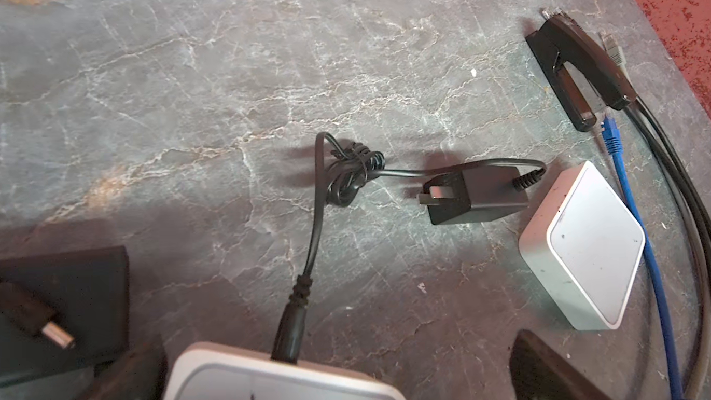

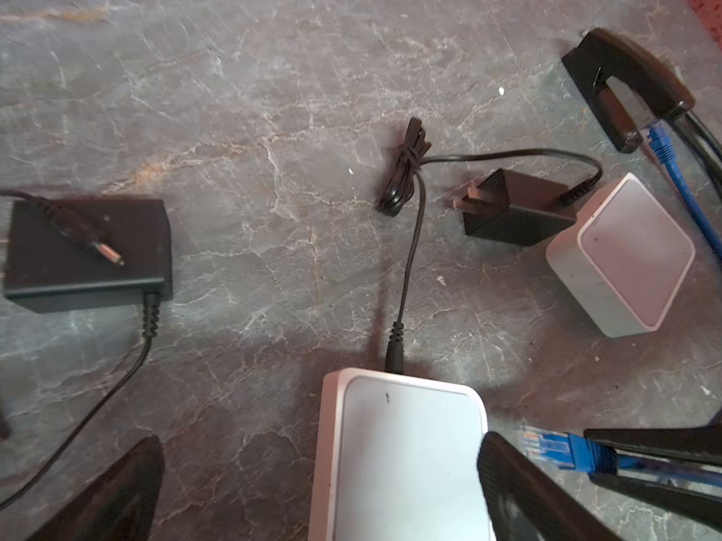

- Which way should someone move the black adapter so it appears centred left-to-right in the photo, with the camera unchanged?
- Right.
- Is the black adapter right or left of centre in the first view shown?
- Right.
